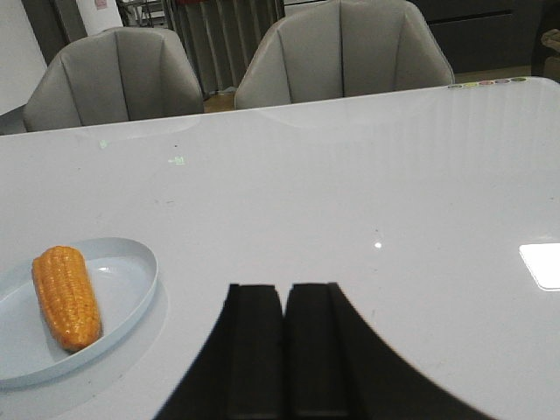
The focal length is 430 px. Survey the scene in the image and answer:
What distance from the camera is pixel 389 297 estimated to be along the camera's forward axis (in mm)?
362

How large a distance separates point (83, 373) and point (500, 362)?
11.99 inches

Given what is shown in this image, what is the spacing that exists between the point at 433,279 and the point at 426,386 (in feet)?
1.048

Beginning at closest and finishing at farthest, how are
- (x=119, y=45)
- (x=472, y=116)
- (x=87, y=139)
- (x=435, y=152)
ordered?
(x=435, y=152) < (x=472, y=116) < (x=87, y=139) < (x=119, y=45)

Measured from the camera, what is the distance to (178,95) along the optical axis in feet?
3.689

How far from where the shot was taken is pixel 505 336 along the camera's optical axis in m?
0.311

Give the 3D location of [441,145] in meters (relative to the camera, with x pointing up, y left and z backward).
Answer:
(0.076, -0.231, -0.610)

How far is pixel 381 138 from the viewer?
0.667 m

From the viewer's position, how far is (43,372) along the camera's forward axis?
0.322 meters

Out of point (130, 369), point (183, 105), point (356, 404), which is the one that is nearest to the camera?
point (356, 404)

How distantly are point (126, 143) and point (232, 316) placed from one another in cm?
78.4

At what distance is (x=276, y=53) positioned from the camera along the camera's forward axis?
101.3 centimetres

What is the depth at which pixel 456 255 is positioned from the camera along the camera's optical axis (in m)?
0.397

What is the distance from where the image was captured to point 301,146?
2.247 feet

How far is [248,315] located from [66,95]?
4.154ft

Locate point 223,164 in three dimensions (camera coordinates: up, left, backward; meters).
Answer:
(0.054, 0.083, -0.662)

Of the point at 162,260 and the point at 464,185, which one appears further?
the point at 464,185

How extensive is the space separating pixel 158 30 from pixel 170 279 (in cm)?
95.4

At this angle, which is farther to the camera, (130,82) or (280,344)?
(130,82)

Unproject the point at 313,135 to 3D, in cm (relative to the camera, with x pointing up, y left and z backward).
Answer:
(10.8, -6.1, -72.0)

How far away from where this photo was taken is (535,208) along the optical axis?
0.444 metres

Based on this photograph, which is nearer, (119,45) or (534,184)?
(534,184)

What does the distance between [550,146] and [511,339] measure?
1.167ft
